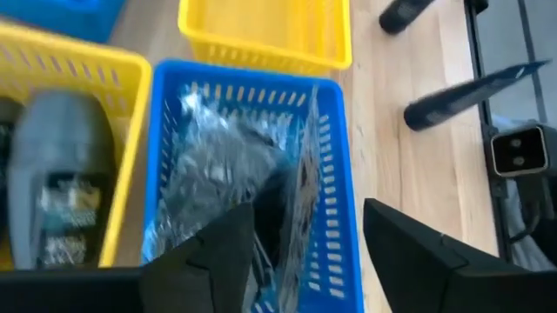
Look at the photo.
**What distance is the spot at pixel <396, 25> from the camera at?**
28.0 cm.

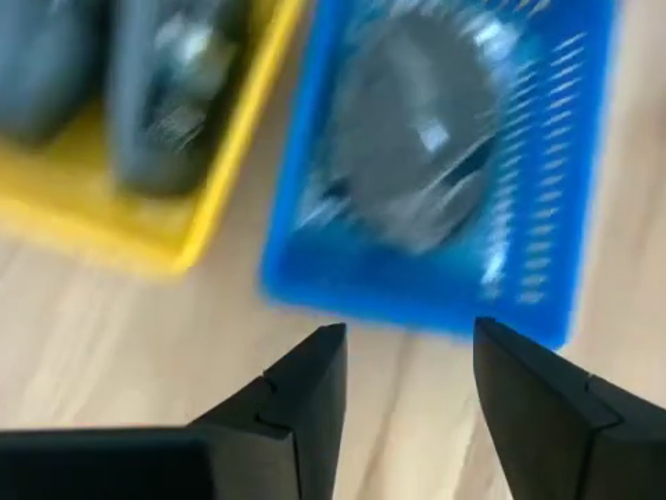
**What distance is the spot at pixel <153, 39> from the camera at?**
15.4 cm.

